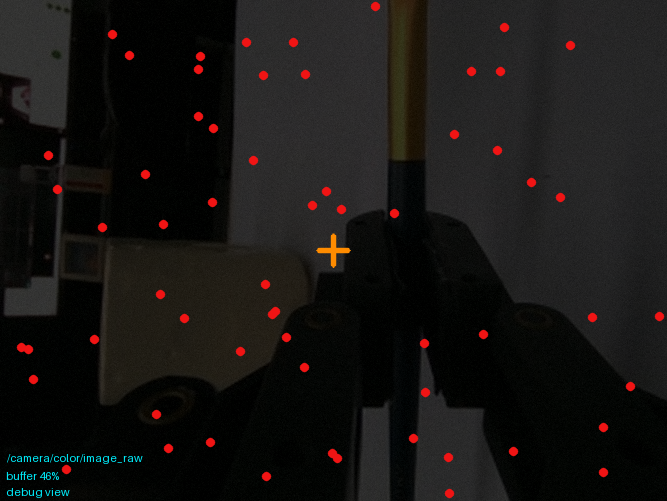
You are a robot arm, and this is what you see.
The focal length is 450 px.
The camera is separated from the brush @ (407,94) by 0.08 meters.
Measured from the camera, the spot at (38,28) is 1.48 meters away.
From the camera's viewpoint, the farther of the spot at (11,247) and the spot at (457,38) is the spot at (11,247).
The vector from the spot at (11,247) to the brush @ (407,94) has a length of 1.71 meters.
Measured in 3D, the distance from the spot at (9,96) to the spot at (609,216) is 1.78 meters.
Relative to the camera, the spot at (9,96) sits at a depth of 1.47 meters.
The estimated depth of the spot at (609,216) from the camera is 0.11 meters.
